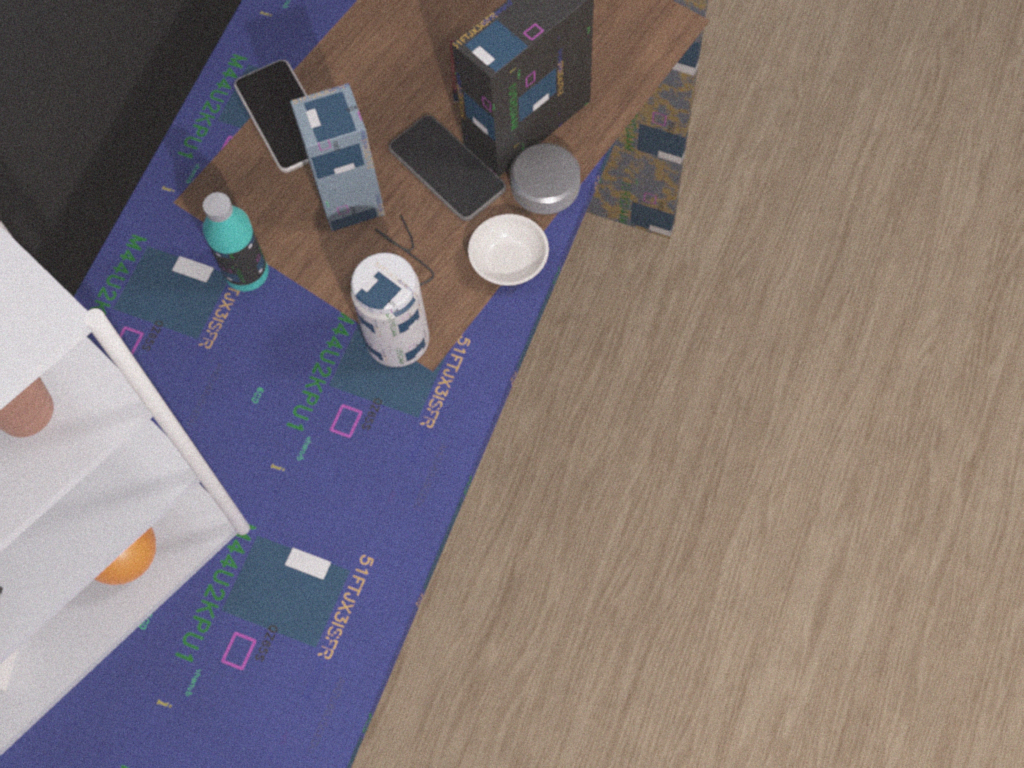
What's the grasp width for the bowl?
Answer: 0.09 meters
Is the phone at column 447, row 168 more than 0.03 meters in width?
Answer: yes
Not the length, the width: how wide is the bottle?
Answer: 0.05 meters
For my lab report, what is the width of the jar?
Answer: 0.07 meters
